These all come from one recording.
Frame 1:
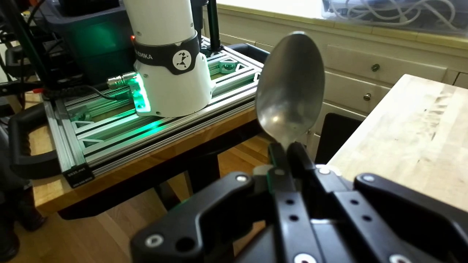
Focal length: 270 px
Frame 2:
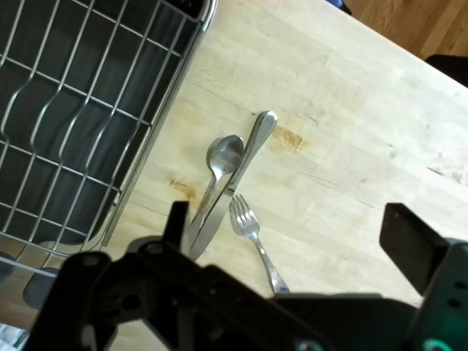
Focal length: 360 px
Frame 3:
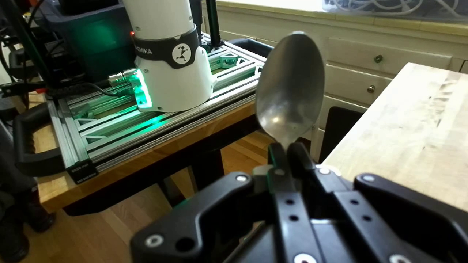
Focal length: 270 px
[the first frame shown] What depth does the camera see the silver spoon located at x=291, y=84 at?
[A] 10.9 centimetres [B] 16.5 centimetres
[B] 16.5 centimetres
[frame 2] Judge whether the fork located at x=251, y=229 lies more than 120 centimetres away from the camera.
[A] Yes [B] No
[B] No
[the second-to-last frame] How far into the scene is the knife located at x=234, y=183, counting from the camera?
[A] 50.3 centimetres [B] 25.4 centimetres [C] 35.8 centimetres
[A] 50.3 centimetres
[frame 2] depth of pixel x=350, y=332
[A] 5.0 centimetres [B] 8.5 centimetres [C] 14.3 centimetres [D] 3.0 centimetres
[B] 8.5 centimetres
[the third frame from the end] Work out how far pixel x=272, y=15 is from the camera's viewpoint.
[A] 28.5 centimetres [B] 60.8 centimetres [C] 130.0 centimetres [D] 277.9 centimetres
[C] 130.0 centimetres
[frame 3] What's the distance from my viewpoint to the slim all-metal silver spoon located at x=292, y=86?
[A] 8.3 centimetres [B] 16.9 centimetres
[B] 16.9 centimetres
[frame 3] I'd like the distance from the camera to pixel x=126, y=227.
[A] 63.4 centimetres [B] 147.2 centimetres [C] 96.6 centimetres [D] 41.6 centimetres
[B] 147.2 centimetres
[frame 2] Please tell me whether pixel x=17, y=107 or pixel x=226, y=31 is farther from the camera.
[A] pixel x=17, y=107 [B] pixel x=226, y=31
[B] pixel x=226, y=31
